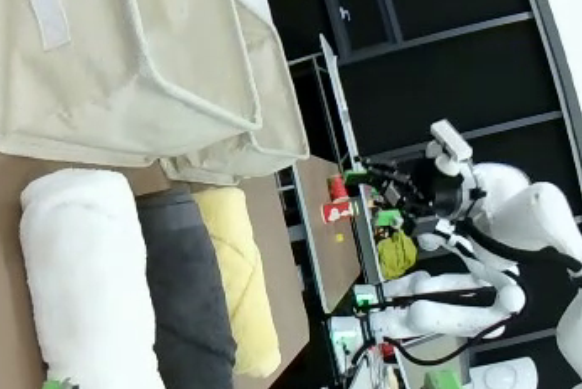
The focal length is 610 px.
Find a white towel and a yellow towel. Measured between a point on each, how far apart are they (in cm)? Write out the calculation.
White towel: at (81, 236), depth ≈ 38.7 cm
Yellow towel: at (222, 207), depth ≈ 70.1 cm
Difference in the image plane ≈ 8.6 cm
Depth difference = 70.1 - 38.7 = 31.4 cm
Total distance = √(difference in the image plane² + depth difference²) = √(8.6² + 31.4²) = 32.6 cm
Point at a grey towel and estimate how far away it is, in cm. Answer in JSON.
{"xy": [194, 342], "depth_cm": 53.7}
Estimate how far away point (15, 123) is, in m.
0.398
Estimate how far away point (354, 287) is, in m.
2.794
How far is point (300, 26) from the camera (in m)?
4.025
